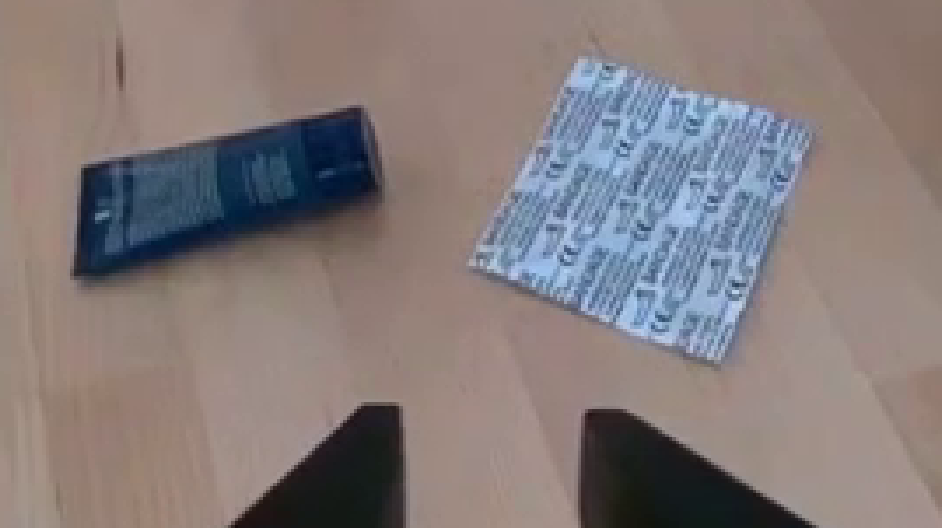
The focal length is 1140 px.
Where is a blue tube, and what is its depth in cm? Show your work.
Position in the image: (173, 201)
Edges: (77, 225), (376, 150)
Apparent span = √((376 - 77)² + (225 - 150)²) = 308 px
Physical span ≈ 10.3 cm
Distance from the camera = focal length × physical span / apparent span = 1140 × 10.3 / 308 = 38.1 cm
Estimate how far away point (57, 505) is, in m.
0.330
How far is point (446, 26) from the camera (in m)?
0.407
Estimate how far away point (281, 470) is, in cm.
32.9
